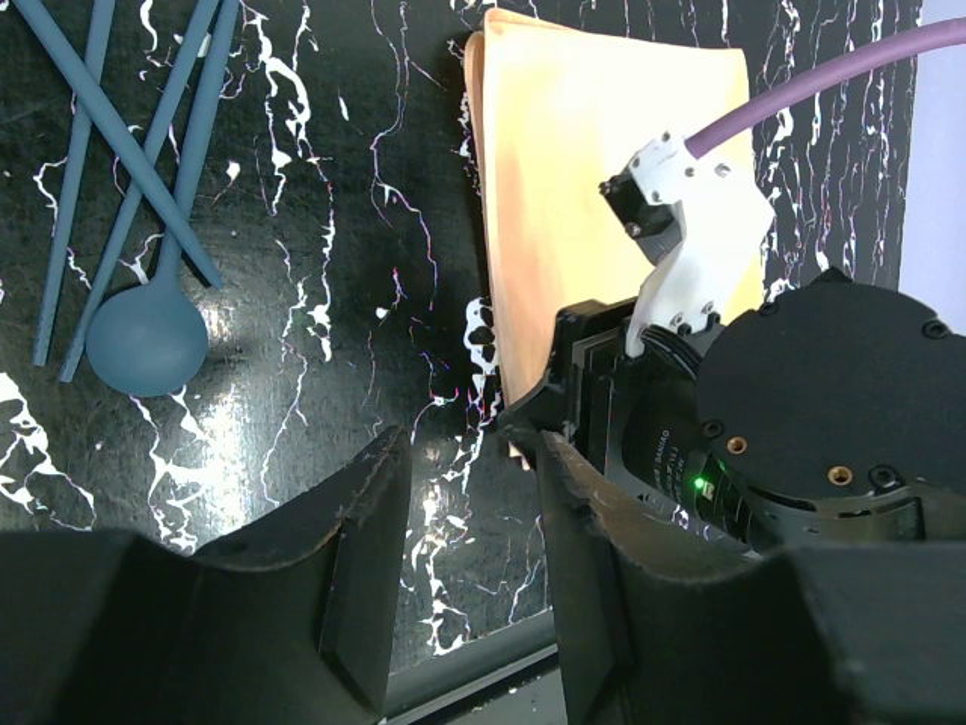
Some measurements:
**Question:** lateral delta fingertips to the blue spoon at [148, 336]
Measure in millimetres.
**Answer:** left: 127

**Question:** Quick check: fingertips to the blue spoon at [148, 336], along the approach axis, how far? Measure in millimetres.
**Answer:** 71

